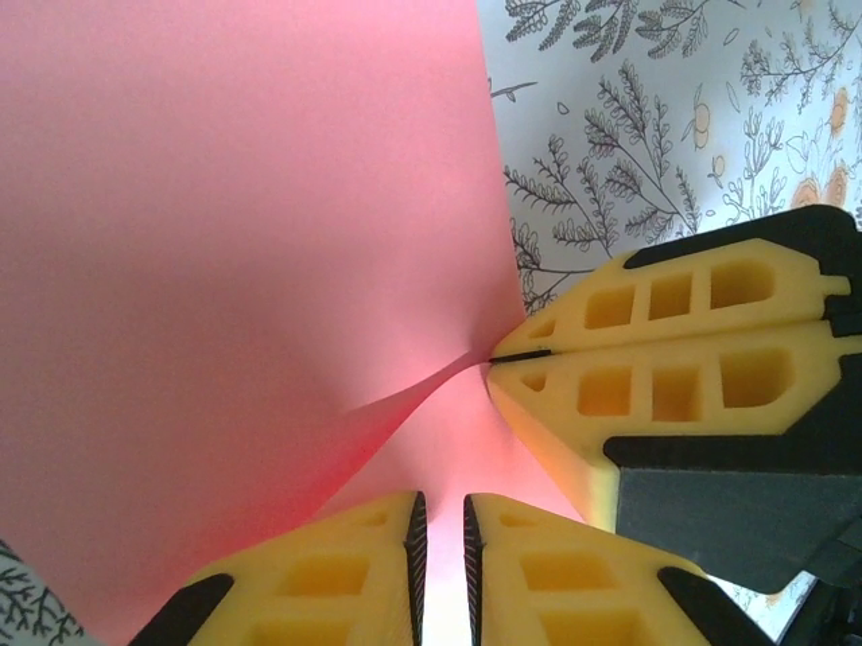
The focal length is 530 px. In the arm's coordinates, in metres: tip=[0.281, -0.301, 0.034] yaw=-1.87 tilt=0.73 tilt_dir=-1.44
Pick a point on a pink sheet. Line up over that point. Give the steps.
Pink sheet: pixel (256, 242)
Where the gripper would land: (389, 480)
Offset right in the image ≈ -0.024 m
Offset up in the image ≈ 0.049 m
Image right, in the arm's axes = (cos(yaw), sin(yaw)) = (cos(-1.87), sin(-1.87)) = (-0.295, -0.956)
Image up, in the arm's axes = (-sin(yaw), cos(yaw)) = (0.956, -0.295)
Move = offset right × image right + offset up × image up = -0.024 × (-0.295, -0.956) + 0.049 × (0.956, -0.295) = (0.054, 0.008) m
New position = tip + move = (0.281, -0.301) + (0.054, 0.008) = (0.335, -0.293) m
Length of the move = √(0.054² + 0.008²) = 0.055 m
Lined up to begin with (within 0.02 m)? 0.055 ≥ 0.02, so no
